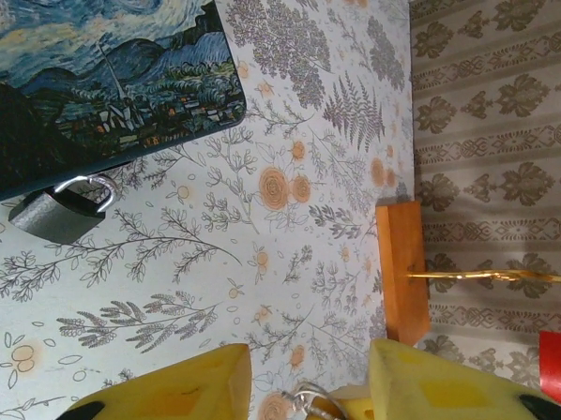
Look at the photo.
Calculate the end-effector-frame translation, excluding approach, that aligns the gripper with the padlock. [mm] left by 119 mm, up by 2 mm
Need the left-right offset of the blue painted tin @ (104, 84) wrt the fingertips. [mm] left by 83 mm
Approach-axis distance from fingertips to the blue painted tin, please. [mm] approx. 88 mm
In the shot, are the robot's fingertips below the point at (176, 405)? no
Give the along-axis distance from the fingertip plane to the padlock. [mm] approx. 90 mm
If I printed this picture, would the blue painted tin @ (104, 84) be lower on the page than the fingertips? no
